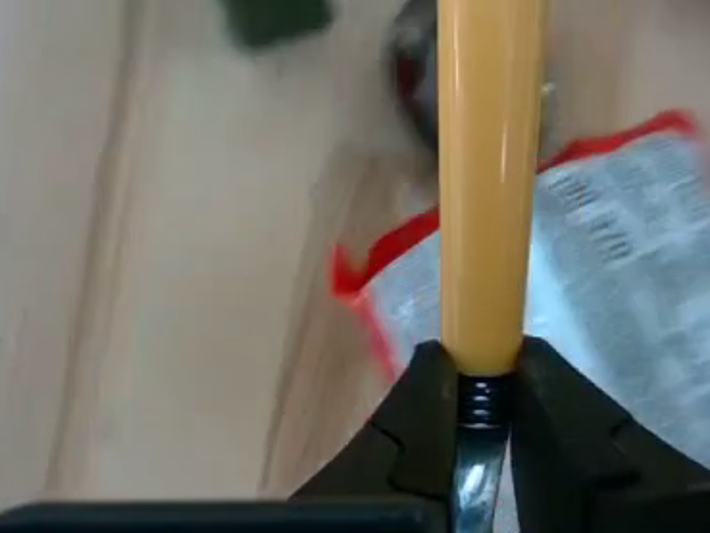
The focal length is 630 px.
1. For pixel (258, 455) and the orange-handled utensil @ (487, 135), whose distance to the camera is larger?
Pixel (258, 455), I'd say.
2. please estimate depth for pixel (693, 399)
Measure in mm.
About 138 mm from the camera.
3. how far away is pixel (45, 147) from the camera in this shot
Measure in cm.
Looks like 17.6 cm.
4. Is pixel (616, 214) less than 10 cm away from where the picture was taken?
nope
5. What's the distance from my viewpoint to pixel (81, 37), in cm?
17.6 cm, roughly.
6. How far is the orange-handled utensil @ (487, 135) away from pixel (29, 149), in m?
They're about 0.138 m apart.
